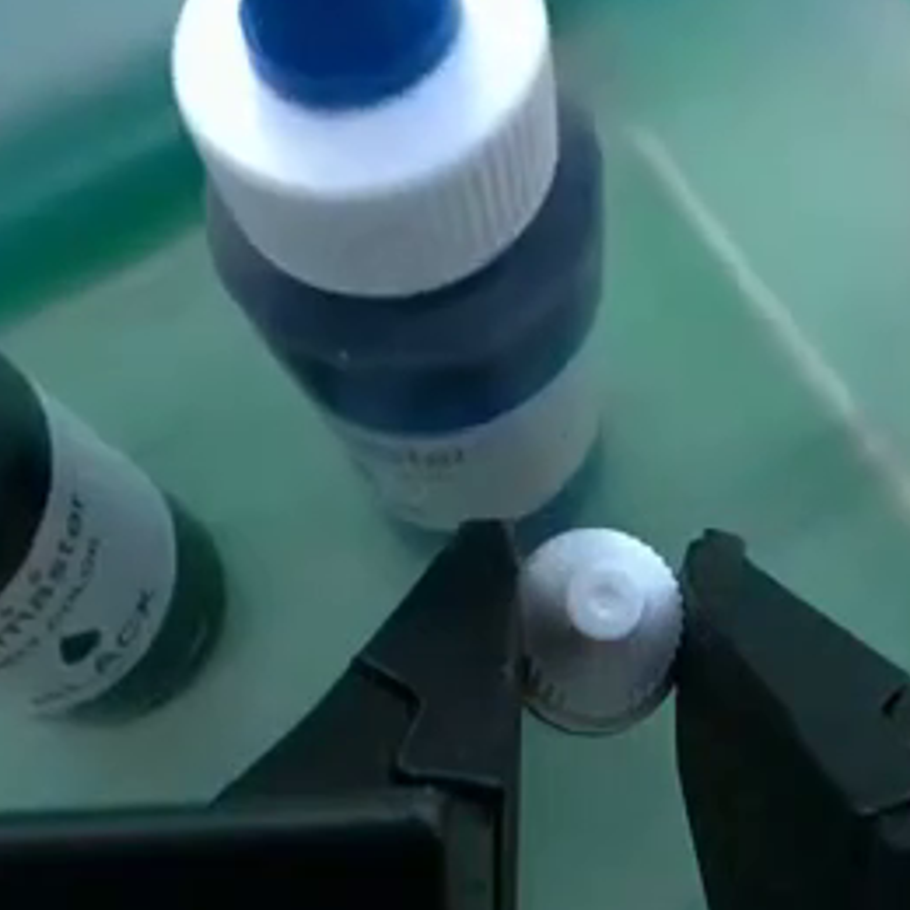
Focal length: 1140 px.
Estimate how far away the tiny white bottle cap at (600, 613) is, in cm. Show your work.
True span ~ 1.7 cm
Edge pixels: (600, 530), (600, 733)
Span in the image = 733 - 530 = 203 px
Distance from the camera = focal length * true span / span in the image = 1140 * 1.7 / 203 = 9.5 cm
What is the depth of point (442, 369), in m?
0.096
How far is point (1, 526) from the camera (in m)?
0.103
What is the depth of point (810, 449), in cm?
16.6
